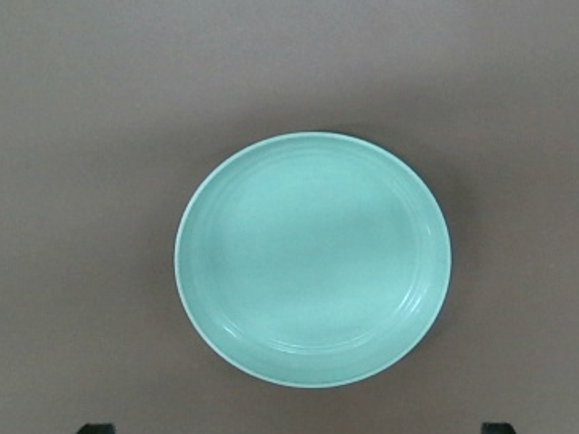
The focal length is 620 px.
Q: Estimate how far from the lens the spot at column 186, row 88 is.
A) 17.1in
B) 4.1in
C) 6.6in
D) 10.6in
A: A
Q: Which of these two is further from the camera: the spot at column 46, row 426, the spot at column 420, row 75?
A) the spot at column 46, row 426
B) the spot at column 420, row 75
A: A
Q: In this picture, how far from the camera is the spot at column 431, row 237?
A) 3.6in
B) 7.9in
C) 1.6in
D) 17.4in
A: D
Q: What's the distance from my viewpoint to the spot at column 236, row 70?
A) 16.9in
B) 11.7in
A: A
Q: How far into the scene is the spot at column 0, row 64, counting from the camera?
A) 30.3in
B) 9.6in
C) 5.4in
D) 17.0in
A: D
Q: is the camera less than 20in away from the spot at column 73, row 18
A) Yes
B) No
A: A
